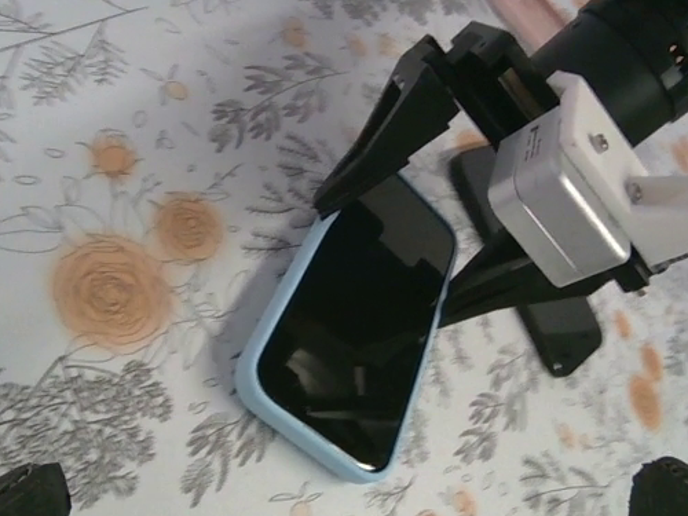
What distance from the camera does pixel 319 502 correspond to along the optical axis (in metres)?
0.223

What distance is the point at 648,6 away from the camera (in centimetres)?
22.2

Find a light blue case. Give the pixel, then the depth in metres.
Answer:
(300, 314), 0.235 metres

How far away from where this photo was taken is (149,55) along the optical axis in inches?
10.02

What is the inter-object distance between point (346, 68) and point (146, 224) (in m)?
0.167

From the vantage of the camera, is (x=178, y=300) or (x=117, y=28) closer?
(x=178, y=300)

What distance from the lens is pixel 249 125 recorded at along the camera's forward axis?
0.275 meters

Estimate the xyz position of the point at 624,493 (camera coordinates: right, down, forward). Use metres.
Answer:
(0.167, 0.141, 0.351)

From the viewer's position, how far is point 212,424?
209 mm

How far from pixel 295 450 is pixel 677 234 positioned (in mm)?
150

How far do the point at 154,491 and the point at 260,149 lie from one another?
15.3cm

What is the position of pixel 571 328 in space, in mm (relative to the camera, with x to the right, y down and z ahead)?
(142, 44, 371)

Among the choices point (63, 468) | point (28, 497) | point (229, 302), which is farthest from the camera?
point (229, 302)

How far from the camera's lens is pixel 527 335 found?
0.350 metres

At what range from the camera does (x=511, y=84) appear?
0.731 feet

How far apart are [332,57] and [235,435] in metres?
0.215

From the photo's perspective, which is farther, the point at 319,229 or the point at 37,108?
the point at 319,229

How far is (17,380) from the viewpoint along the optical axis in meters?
0.176
